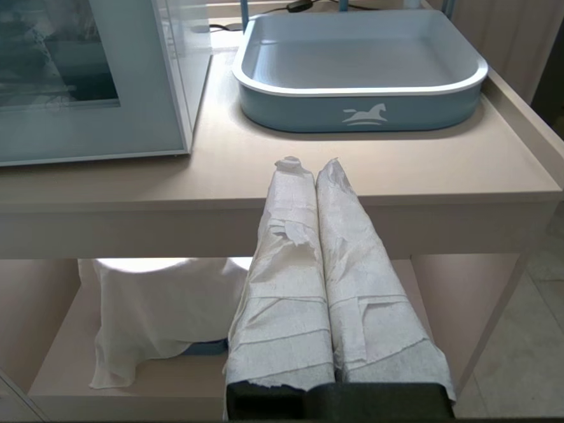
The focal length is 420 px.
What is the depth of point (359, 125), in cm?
53.5
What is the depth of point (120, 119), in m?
0.465
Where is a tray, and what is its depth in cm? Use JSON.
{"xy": [359, 71], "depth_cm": 69.6}
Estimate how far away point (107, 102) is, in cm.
45.2
